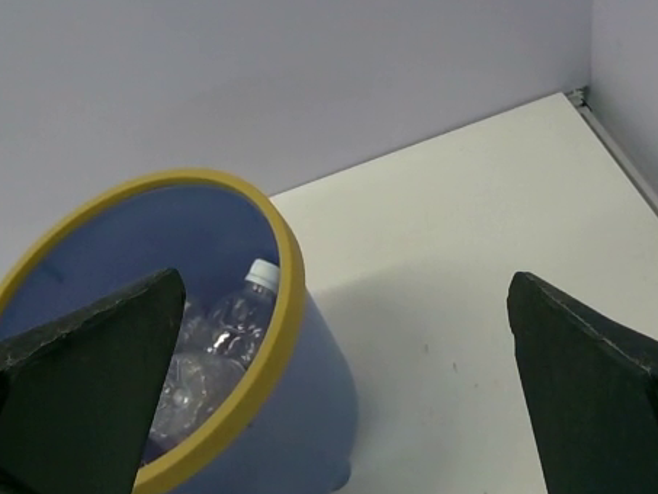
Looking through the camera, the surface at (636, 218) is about 23.9 inches away.
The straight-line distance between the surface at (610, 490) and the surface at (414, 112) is 26.6 inches.
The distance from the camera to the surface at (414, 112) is 28.5 inches.
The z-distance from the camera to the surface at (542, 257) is 24.3 inches.
